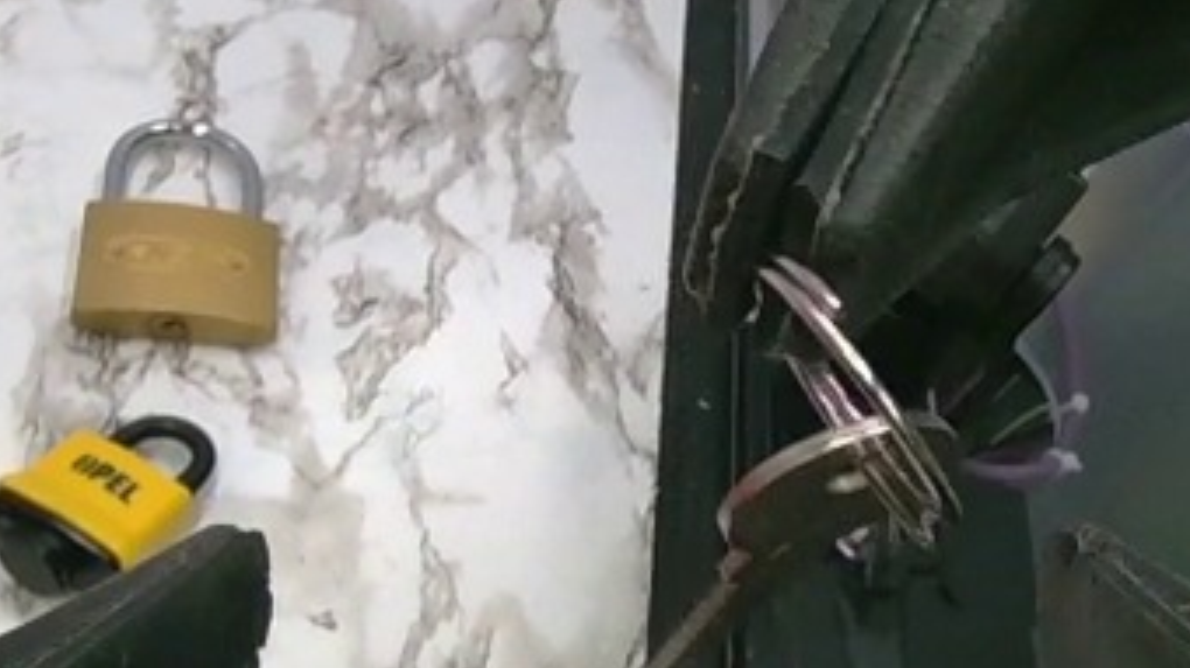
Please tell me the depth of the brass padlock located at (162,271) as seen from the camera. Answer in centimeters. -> About 47.1 centimeters from the camera.
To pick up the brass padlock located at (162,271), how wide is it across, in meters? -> Approximately 0.065 meters.
